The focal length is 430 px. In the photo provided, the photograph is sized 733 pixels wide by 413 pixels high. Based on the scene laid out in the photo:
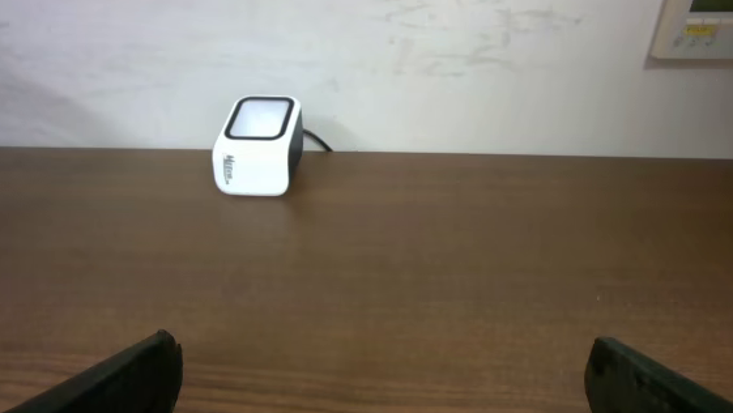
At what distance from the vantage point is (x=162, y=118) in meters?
0.630

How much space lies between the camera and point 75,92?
61.9 centimetres

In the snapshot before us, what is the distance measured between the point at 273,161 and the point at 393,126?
0.661 ft

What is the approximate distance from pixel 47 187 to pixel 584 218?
0.653 metres

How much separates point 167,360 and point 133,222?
0.432 meters

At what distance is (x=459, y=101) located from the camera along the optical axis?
0.588 m

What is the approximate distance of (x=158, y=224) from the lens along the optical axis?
1.536 feet

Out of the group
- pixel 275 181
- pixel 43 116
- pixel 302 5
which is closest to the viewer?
pixel 275 181

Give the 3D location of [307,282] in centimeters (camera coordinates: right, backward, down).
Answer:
(-5.2, -37.9, 6.8)

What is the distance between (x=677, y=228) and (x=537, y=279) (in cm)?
20.2

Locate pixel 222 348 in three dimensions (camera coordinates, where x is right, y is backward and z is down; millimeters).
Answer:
(-105, -316, 104)

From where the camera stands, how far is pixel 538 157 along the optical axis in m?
0.611

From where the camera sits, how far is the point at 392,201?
501mm

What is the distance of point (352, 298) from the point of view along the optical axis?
360mm

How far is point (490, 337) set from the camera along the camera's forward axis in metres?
0.320

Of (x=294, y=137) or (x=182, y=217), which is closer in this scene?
(x=182, y=217)

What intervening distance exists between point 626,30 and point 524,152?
0.656ft

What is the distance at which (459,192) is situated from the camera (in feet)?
1.701

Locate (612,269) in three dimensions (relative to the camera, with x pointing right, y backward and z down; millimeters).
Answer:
(229, -386, 59)

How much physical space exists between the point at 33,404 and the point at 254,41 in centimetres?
56.9

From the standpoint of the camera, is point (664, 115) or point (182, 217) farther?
point (664, 115)

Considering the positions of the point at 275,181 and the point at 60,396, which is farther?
the point at 275,181

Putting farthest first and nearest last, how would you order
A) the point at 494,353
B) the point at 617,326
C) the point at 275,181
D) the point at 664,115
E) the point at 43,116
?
the point at 43,116 → the point at 664,115 → the point at 275,181 → the point at 617,326 → the point at 494,353
